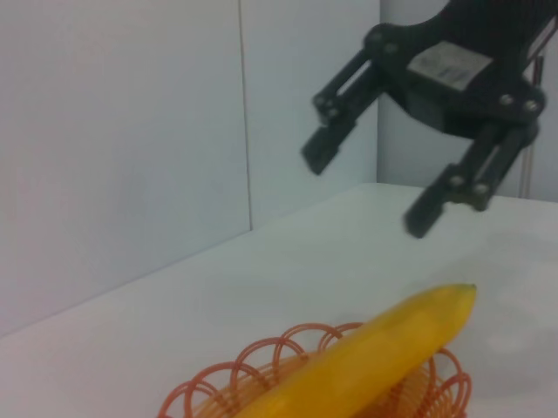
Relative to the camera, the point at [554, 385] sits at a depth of 349 mm.
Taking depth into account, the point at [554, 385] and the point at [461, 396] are 121 mm apart.
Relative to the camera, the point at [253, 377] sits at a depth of 296 mm.
